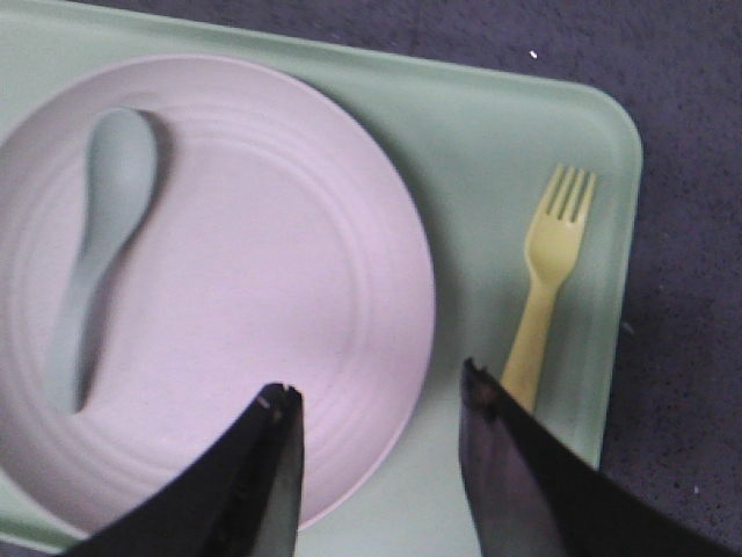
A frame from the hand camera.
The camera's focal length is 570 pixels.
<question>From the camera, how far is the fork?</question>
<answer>Depth: 27.9 centimetres.</answer>
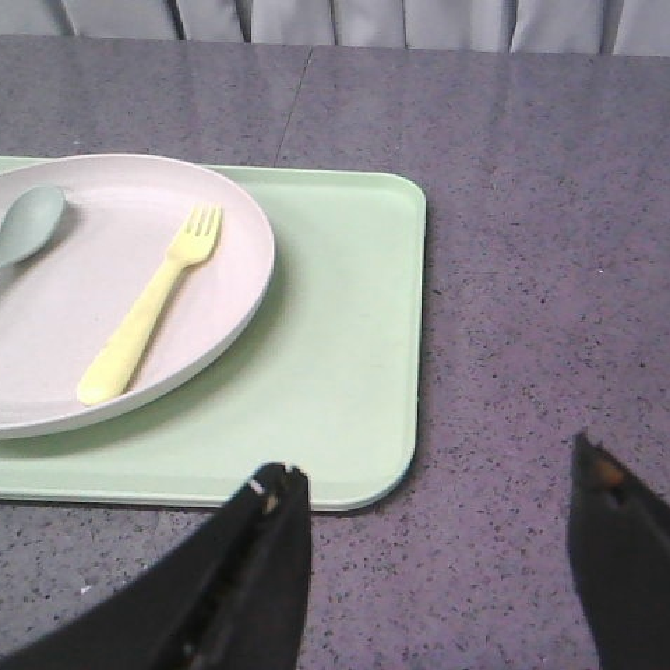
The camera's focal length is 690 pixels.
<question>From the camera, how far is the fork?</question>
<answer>Depth: 35.5 centimetres.</answer>
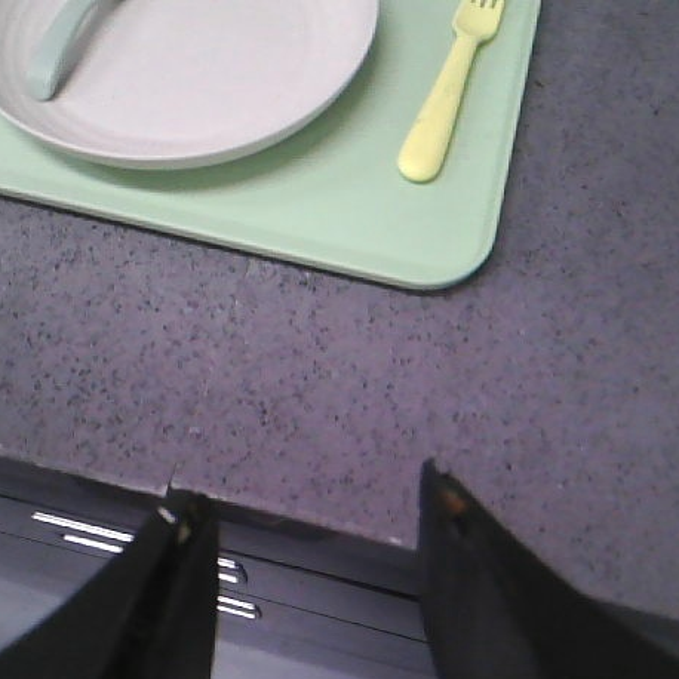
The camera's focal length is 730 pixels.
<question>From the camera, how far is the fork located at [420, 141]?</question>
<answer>Depth: 37.8 centimetres.</answer>
